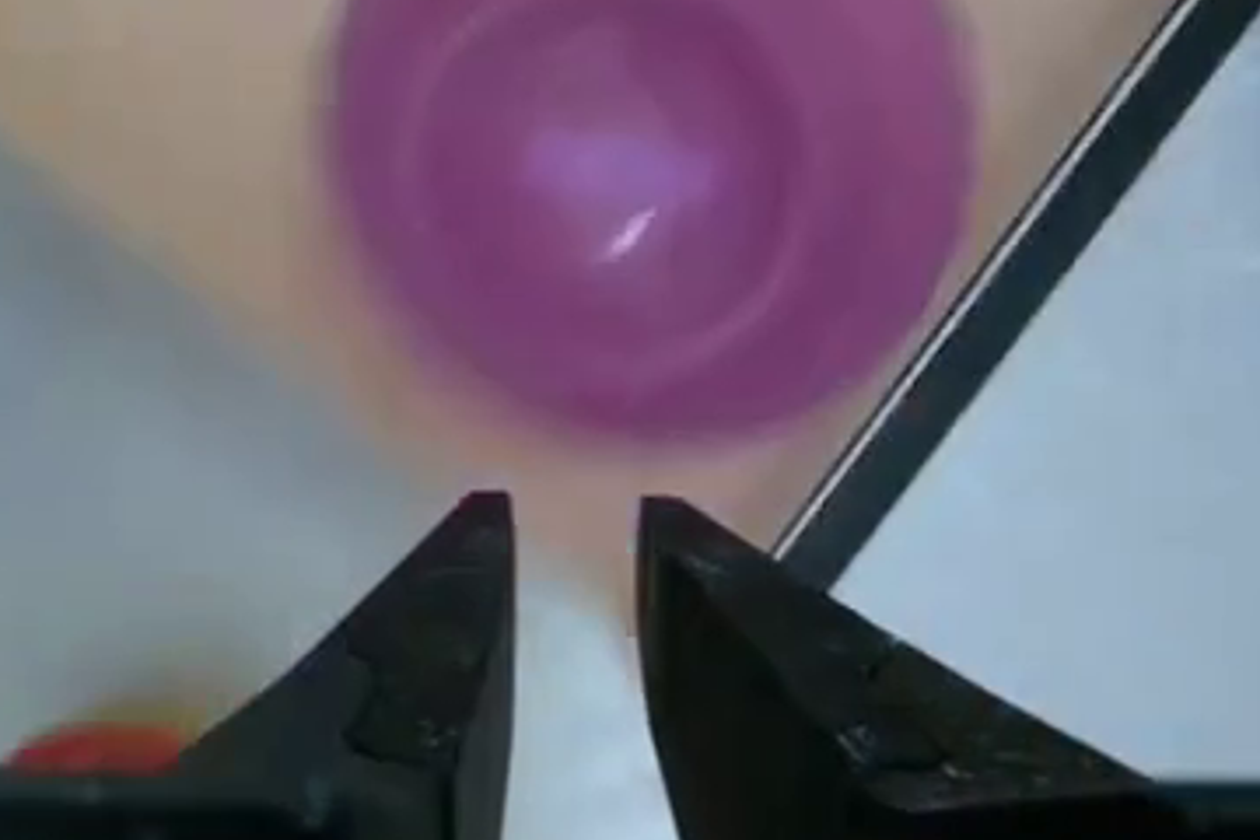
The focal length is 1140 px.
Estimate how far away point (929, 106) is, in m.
0.25
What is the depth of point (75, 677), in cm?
38.2
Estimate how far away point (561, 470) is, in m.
0.25
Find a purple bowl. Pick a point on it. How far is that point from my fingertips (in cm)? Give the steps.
Where the fingertips would meet: pixel (579, 542), depth ≈ 10.9 cm
Purple bowl: pixel (652, 117), depth ≈ 25.6 cm
Forward = object depth − fingertip depth = 25.6 − 10.9 = 14.7 cm
Right of the fingertips ≈ 3.1 cm
Down from the fingertips ≈ -7.1 cm
Total distance = √(forward² + right² + down²) = √(14.7² + 3.1² + (-7.1)²) = 16.6 cm
